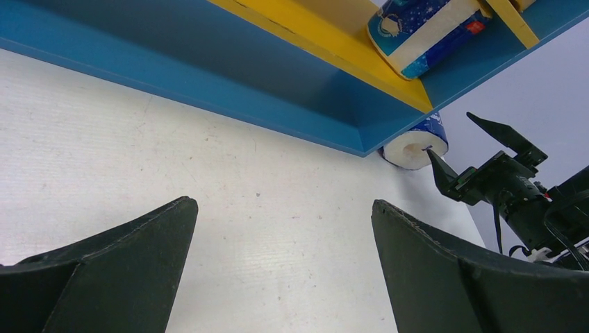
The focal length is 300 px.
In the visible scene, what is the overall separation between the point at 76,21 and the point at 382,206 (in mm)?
349

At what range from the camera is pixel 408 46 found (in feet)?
1.20

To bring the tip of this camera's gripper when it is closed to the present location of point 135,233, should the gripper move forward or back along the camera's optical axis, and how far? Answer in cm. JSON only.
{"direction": "back", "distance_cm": 5.4}

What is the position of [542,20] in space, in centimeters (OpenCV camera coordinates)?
(28.1, -16.8, 33.4)

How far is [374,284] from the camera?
399mm

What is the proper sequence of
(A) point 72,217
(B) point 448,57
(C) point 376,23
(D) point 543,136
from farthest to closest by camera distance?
(D) point 543,136
(B) point 448,57
(C) point 376,23
(A) point 72,217

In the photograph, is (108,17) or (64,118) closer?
(64,118)

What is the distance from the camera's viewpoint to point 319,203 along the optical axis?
40.7cm

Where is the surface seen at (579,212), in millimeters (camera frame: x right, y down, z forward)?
(327, 48, 339)

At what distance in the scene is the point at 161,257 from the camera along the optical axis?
0.366 feet

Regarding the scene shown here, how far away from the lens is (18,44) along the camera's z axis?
25.8 cm

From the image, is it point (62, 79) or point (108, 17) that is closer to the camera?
point (62, 79)

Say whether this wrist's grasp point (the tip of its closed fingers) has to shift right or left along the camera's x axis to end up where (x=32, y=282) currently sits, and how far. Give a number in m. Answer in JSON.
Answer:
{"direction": "left", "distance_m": 0.045}

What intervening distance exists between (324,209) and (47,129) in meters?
0.31

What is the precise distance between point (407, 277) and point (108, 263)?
0.09 meters

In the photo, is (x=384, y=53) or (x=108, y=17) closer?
(x=108, y=17)

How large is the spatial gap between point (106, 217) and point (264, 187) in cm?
16.8

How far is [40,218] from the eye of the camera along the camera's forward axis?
220mm

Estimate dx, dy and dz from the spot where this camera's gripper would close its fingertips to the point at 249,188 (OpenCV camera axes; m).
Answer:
(-0.046, 0.004, 0.199)

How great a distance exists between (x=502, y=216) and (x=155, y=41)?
0.50 metres

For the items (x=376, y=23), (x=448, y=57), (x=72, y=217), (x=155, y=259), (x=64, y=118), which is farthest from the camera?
(x=448, y=57)

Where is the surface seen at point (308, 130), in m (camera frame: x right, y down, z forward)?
(0.023, -0.060, 0.447)

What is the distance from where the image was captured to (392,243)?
0.12 m

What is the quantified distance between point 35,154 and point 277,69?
0.33 metres

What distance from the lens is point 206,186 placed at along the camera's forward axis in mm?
316

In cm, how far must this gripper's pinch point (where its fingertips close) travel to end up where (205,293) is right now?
16.6

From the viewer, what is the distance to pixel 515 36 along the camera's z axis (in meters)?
0.32
